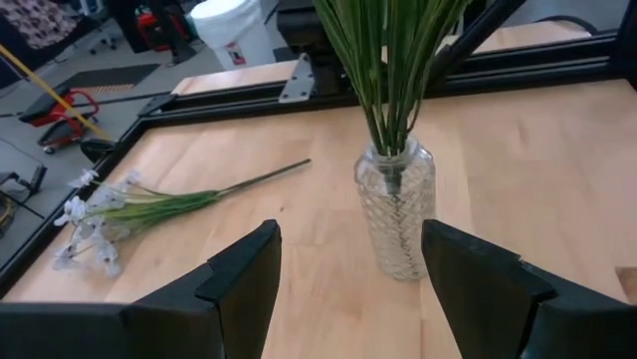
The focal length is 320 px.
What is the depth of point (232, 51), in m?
2.149
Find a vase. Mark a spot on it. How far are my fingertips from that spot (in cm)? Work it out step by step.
Where the fingertips would meet: pixel (351, 239), depth ≈ 11.0 cm
Vase: pixel (394, 179), depth ≈ 20.1 cm
Ahead = object depth − fingertip depth = 20.1 − 11.0 = 9.1 cm
Right of the fingertips ≈ 3.6 cm
Down from the fingertips ≈ -2.1 cm
Distance = √(ahead² + right² + down²) = √(9.1² + 3.6² + (-2.1)²) = 10.0 cm
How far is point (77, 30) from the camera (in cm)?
478.2
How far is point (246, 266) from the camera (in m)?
0.073
